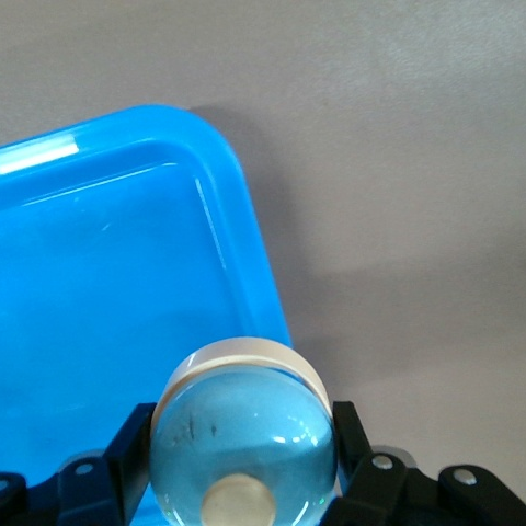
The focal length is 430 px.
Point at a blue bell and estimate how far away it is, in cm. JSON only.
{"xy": [238, 411], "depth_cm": 12.0}
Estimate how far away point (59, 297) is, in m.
0.219
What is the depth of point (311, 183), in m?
0.203
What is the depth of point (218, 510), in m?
0.111
